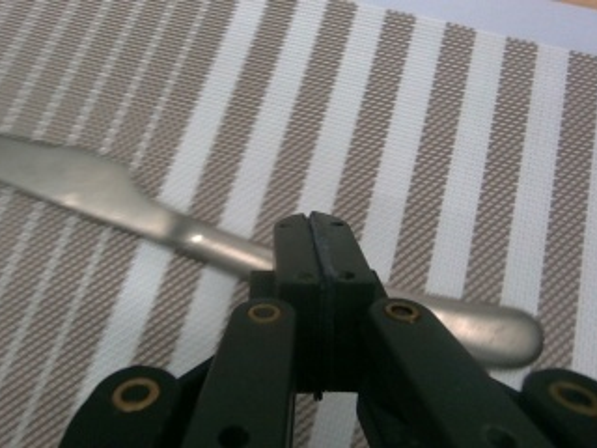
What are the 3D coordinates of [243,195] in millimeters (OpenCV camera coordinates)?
(-18, -9, 132)

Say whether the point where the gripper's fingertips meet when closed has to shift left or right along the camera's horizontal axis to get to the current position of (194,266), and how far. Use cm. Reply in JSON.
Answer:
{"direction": "left", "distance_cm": 3.3}

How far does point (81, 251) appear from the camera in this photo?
0.125 meters

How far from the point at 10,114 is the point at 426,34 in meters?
0.155

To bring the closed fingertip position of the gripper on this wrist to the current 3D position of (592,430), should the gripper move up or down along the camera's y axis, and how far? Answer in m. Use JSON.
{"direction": "down", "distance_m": 0.019}

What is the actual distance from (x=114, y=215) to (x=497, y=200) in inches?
4.92

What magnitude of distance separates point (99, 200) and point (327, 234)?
8.2 cm

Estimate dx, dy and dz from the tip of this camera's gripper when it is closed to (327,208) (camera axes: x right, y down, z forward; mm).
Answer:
(8, -12, 20)

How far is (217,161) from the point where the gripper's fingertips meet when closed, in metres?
0.045

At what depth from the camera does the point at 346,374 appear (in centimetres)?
8.0

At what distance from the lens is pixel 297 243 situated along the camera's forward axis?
0.090m

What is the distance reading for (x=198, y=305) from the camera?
12.2cm

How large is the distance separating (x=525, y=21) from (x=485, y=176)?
0.067 m

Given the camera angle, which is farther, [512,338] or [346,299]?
[512,338]

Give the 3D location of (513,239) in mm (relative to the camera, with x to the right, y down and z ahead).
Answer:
(68, 5, 133)

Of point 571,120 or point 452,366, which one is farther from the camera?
point 571,120

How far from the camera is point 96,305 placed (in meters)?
0.121

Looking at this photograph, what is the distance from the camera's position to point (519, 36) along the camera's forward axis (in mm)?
156

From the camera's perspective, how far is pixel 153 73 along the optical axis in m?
0.144

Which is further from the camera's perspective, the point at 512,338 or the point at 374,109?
the point at 374,109

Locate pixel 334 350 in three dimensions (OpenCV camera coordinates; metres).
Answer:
(0.007, 0.024, 0.079)

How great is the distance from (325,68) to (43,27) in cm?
11.0

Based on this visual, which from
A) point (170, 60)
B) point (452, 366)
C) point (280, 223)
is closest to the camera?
point (452, 366)

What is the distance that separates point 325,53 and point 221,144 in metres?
0.052

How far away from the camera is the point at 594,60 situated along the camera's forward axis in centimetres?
15.4

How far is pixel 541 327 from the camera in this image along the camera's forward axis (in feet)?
0.403

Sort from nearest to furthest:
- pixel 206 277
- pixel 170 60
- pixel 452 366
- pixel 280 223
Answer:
1. pixel 452 366
2. pixel 280 223
3. pixel 206 277
4. pixel 170 60
